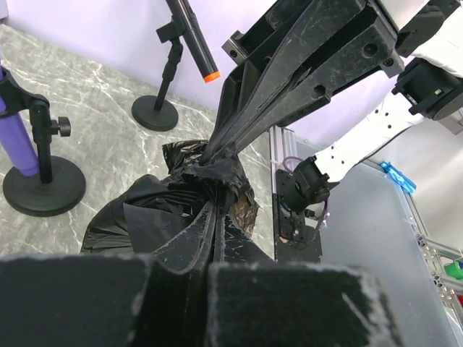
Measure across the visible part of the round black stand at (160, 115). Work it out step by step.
True size ~ 10.8 cm
Edges: (132, 105), (177, 121)
Apparent size = sqrt((177 - 132)**2 + (121 - 105)**2) = 48 px
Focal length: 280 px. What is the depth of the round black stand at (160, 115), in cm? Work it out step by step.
Distance from the camera = focal length * true size / apparent size = 280 * 10.8 / 48 = 63.0 cm
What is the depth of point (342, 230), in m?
0.723
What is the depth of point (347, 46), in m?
0.150
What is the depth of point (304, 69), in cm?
16.2
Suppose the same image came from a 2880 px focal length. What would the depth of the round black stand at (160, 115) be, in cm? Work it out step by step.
Distance from the camera = focal length * true size / apparent size = 2880 * 10.8 / 48 = 648.0 cm
